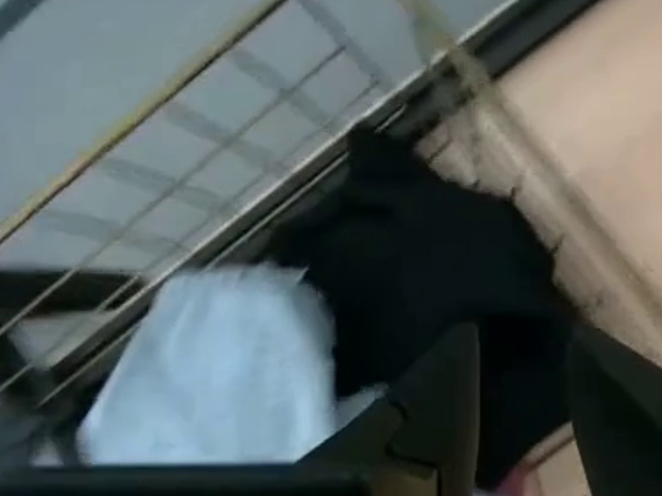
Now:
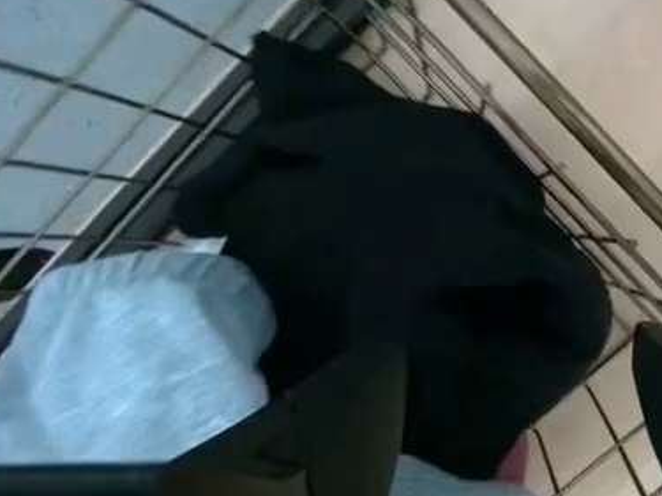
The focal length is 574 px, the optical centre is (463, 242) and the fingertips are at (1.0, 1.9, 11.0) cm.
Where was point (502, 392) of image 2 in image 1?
[502, 415]
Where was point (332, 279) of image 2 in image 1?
[386, 306]
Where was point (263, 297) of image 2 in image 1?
[331, 314]
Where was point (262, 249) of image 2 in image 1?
[335, 276]
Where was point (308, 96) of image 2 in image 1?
[388, 169]
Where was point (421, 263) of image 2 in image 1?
[451, 301]
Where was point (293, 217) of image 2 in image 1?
[364, 255]
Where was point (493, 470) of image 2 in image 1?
[494, 486]
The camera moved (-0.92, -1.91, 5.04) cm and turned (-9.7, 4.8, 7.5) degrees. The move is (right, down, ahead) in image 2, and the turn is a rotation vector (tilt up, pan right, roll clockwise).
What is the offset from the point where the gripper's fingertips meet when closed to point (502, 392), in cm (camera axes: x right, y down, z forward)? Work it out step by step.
Same point in image 1: (502, 415)
Lens distortion: small
Without the rotation = (502, 415) rotated by (9.7, -4.8, -7.5) degrees = (469, 310)
Parallax in y = 310 − 392 = -82 px
Pixels from centre = 310 − 242 = 68 px
Depth = (focal length × move down − pixels from centre × move ahead) ÷ parallax = (574 × (-1.91) − 68 × 5.04) ÷ (-82) = (-1096.34 − 342.72) ÷ (-82) = -1439.06 ÷ (-82) = 17.5 cm
Right of the camera = (x − centre x) × depth ÷ focal length = (502 − 463) × 17.5 ÷ 574 = 1.2 cm
Down from the camera = (y − centre y) × depth ÷ focal length = (392 − 242) × 17.5 ÷ 574 = 4.6 cm
From the fingertips = (right, down, depth) − fingertips = (1.2, 4.6, 17.5) − (1.0, 1.9, 11.0) = (0.2, 2.7, 6.5) cm
Between the fingers? no
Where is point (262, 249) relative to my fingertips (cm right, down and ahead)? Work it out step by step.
Same point in image 1: (335, 276)
Lens distortion: small
Without the rotation = (335, 276) rotated by (9.7, -4.8, -7.5) degrees = (282, 199)
Parallax in y = 199 − 249 = -50 px
Pixels from centre = 199 − 242 = -43 px
Depth = (focal length × move down − pixels from centre × move ahead) ÷ parallax = (574 × (-1.91) − (-43) × 5.04) ÷ (-50) = (-1096.34 − (-216.72)) ÷ (-50) = -879.62 ÷ (-50) = 17.6 cm
Right of the camera = (x − centre x) × depth ÷ focal length = (262 − 463) × 17.6 ÷ 574 = -6.2 cm
Down from the camera = (y − centre y) × depth ÷ focal length = (249 − 242) × 17.6 ÷ 574 = 0.2 cm
From the fingertips = (right, down, depth) − fingertips = (-6.2, 0.2, 17.6) − (1.0, 1.9, 11.0) = (-7.2, -1.7, 6.6) cm
Between the fingers? no
